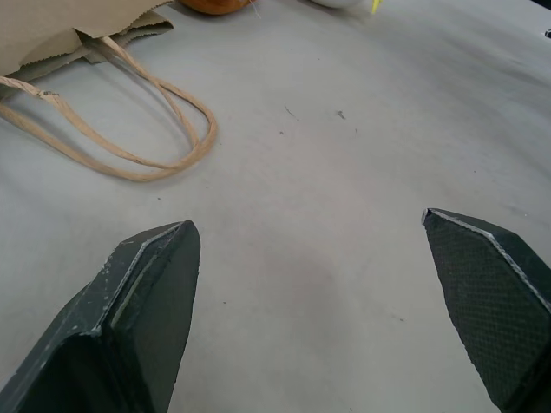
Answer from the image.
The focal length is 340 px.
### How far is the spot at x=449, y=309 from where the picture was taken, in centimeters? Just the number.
8.8

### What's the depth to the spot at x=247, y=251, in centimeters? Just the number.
13.9

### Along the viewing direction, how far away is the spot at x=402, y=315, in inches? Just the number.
5.4

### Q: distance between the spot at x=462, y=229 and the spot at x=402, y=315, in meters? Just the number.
0.068

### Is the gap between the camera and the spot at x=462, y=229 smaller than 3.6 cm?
Nope

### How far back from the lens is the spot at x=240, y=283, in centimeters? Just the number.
13.0

